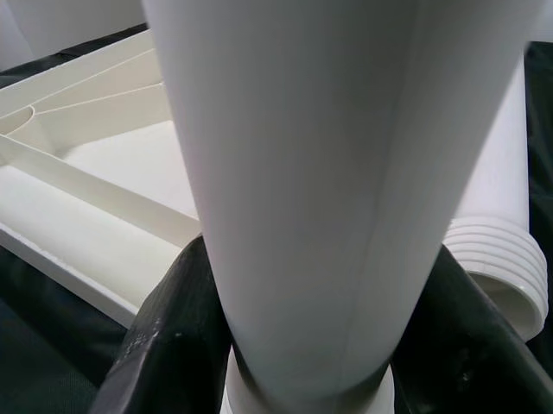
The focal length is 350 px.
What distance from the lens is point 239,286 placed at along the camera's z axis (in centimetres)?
5.7

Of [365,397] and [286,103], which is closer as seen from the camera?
[286,103]

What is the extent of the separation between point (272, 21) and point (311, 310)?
0.041m

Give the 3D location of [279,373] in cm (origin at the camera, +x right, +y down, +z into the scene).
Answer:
(0.1, 3.1, 6.2)

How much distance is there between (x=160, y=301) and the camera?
6.1cm

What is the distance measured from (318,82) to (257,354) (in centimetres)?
4.6

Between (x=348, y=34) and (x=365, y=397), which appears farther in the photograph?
(x=365, y=397)

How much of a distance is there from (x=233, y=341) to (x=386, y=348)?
1.08 inches

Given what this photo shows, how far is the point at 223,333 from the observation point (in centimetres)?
6.1

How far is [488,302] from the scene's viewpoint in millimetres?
60

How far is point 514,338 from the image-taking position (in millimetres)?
56

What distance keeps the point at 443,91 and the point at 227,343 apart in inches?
2.11

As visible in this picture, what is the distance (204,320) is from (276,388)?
20 mm

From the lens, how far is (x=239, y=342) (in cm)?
6.3

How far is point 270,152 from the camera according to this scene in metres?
0.051

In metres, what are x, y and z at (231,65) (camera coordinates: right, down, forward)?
(-0.006, -0.018, 0.046)

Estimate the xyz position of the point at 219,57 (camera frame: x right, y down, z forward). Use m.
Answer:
(-0.008, -0.019, 0.046)

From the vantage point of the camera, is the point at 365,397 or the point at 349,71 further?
the point at 365,397

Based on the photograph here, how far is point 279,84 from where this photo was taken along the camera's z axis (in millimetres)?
45

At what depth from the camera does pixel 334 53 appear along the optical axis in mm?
42
